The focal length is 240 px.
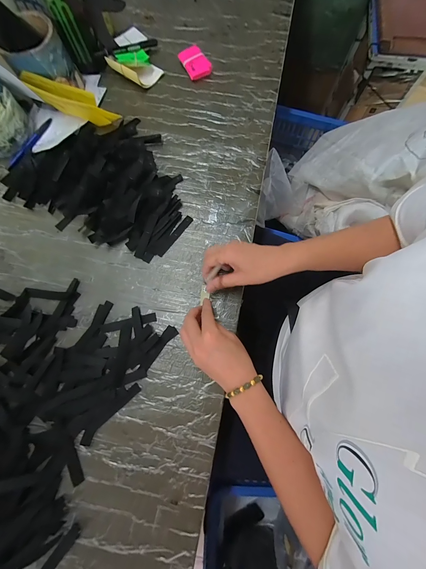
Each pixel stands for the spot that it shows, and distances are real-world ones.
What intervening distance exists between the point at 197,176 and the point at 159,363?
1.140 ft

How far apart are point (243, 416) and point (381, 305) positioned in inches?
8.61

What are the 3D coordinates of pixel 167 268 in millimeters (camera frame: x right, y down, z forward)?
(-81, -29, 419)

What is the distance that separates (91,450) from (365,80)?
137.5 centimetres

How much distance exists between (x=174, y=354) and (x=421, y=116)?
75.1 centimetres

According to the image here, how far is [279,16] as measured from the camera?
54.9cm

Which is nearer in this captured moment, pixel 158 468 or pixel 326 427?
pixel 326 427

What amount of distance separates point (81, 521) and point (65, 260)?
1.286ft

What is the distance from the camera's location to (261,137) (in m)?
0.474

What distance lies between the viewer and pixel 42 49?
41.4 cm

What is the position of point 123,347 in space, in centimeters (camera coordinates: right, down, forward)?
(-14.4, 10.2, 38.4)

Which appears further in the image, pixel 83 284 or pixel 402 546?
pixel 83 284

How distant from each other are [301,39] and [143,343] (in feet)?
4.737

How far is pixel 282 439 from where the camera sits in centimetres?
30.0

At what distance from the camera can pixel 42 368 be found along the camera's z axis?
0.374 m

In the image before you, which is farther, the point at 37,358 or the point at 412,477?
the point at 37,358

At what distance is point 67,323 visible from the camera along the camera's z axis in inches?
15.68

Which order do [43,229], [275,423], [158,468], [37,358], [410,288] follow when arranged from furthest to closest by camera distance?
[43,229] → [37,358] → [158,468] → [275,423] → [410,288]

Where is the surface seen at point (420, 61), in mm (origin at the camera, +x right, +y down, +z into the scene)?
(721, -775, 828)

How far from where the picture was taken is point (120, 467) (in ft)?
1.126

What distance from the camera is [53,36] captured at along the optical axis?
0.415m

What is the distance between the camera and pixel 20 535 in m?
0.316

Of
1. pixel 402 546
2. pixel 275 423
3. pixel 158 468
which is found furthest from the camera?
pixel 158 468
